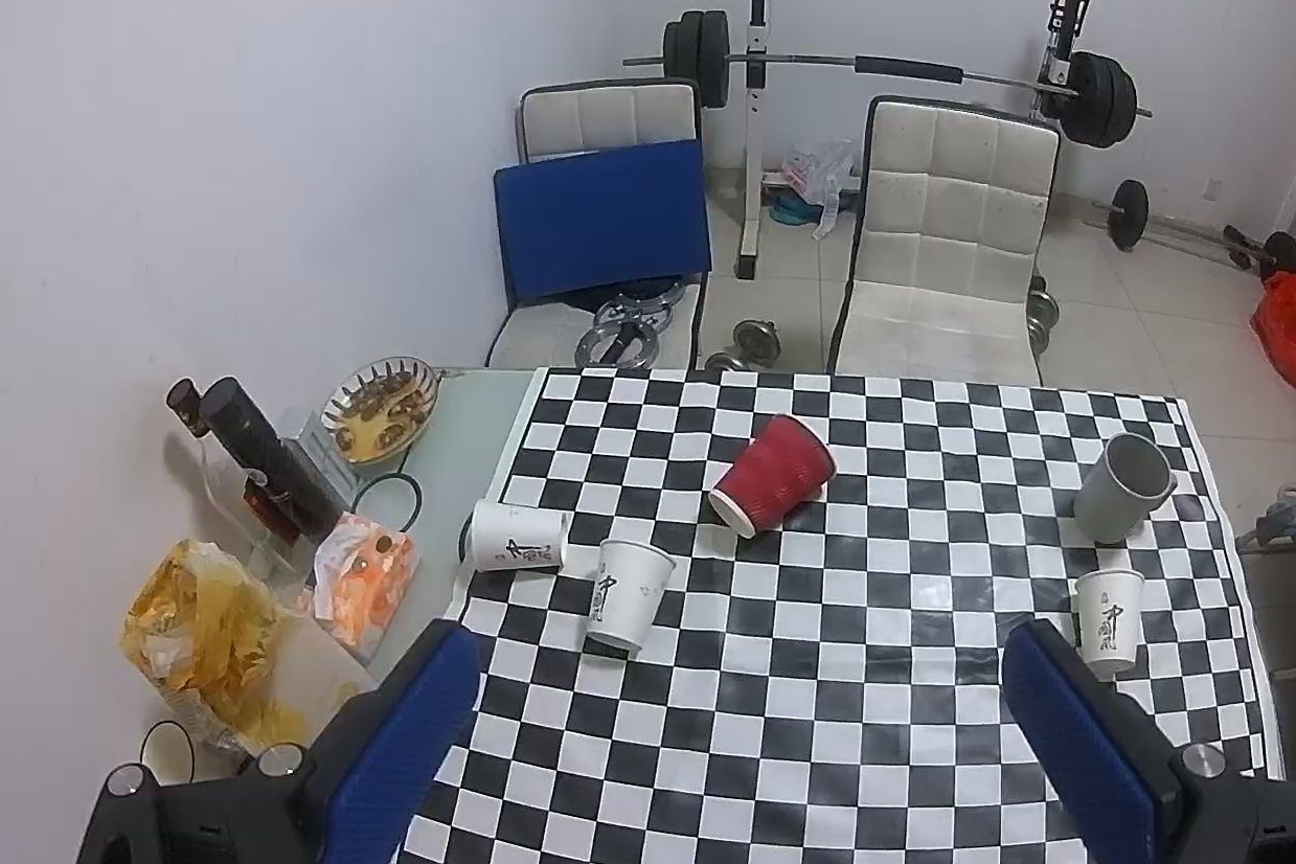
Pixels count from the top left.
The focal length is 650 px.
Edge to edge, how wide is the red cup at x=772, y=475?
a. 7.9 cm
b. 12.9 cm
a

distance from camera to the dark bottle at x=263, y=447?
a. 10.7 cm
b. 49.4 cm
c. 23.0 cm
b

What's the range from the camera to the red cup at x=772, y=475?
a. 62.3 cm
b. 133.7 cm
a

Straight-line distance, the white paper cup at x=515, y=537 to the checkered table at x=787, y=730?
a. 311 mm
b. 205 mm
a

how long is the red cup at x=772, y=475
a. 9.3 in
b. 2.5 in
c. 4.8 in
c

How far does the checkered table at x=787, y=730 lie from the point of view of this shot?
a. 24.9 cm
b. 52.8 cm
b

